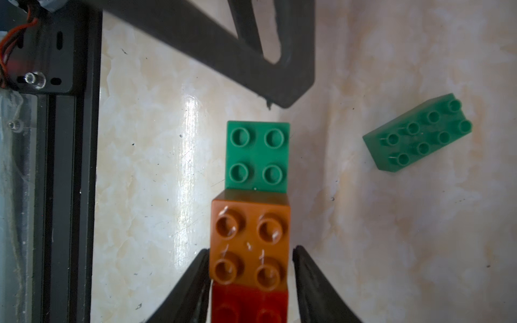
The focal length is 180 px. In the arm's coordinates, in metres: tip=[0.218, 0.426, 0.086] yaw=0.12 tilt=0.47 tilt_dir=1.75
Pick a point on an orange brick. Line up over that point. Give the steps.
Orange brick: at (250, 224)
Going straight down, the gripper lands at: (254, 260)
Error right in the picture ≈ -0.001 m
Error up in the picture ≈ 0.024 m
Picture right, in the arm's axes = (cos(yaw), sin(yaw)) = (cos(0.12), sin(0.12)) = (0.993, 0.120)
Picture up, in the arm's axes = (-sin(yaw), cos(yaw)) = (-0.120, 0.993)
Move = error right * picture right + error up * picture up = -0.001 * (0.993, 0.120) + 0.024 * (-0.120, 0.993) = (-0.004, 0.024) m
Goal = tip + move = (0.218, 0.426) + (-0.004, 0.024) = (0.214, 0.450) m
Distance to move = sqrt((-0.004)^2 + 0.024^2) = 0.024 m
Lined up before moving (within 0.02 m)? 0.024 >= 0.02, so no
